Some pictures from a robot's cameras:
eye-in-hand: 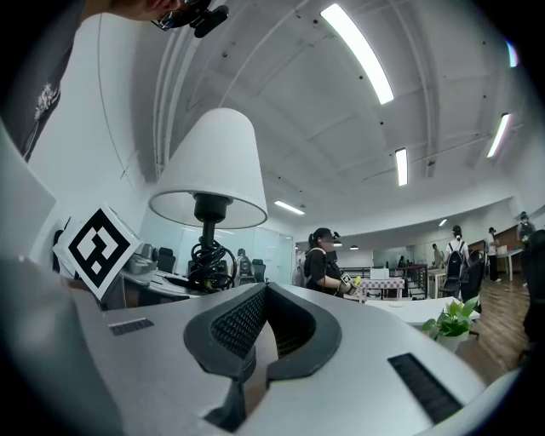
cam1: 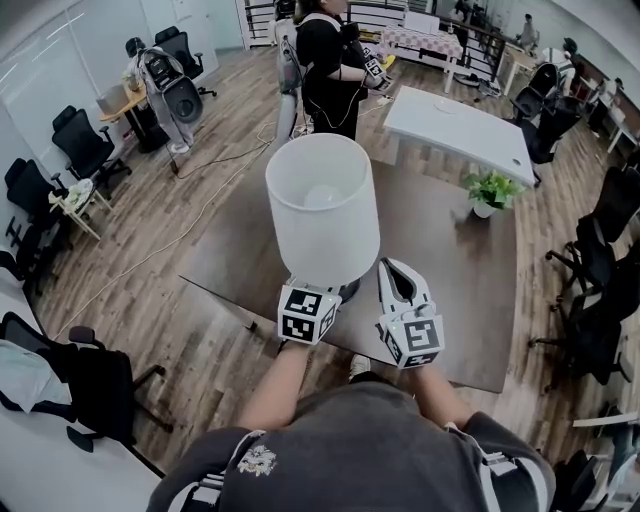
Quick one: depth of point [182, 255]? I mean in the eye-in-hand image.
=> 2.81 m
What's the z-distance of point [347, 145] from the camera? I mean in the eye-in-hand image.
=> 2.43 m
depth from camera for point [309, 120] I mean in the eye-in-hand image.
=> 2.09 m
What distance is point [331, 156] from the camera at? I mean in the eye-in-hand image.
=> 2.85 m
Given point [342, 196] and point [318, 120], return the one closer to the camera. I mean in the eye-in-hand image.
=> Point [318, 120]
